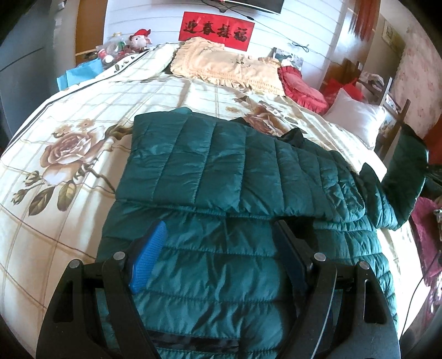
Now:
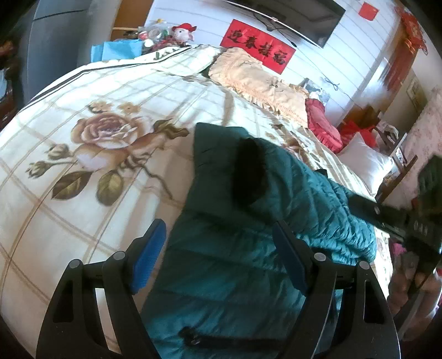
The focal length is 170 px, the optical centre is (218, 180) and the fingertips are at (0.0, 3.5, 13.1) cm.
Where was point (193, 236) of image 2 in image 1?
[118, 221]
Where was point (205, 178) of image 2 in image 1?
[132, 165]
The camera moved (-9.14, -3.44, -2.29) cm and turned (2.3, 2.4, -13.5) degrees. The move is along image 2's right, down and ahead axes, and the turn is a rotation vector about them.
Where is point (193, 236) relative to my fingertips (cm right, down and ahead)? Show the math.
In image 1: (118, 221)
Lens distortion: too large to triangulate
Depth: about 16.9 cm
Right of the camera: about -2.6 cm
Down from the camera: about 5.7 cm
Offset = (right, down, depth) - fingertips = (-2.6, 5.7, 16.9) - (0.0, 3.5, 13.1) = (-2.6, 2.2, 3.8) cm
If I closed now, would that point be between the fingertips? no
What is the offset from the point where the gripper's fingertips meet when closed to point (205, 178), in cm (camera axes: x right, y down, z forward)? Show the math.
In image 1: (132, 165)
Lens distortion: too large to triangulate
Depth: about 20.8 cm
Right of the camera = (x - centre x) * depth / focal length = (205 - 218) * 20.8 / 170 = -1.6 cm
Down from the camera = (y - centre y) * depth / focal length = (178 - 180) * 20.8 / 170 = -0.2 cm
Offset = (right, down, depth) - fingertips = (-1.6, -0.2, 20.8) - (0.0, 3.5, 13.1) = (-1.6, -3.7, 7.7) cm
If I closed now, would that point be between the fingertips? no
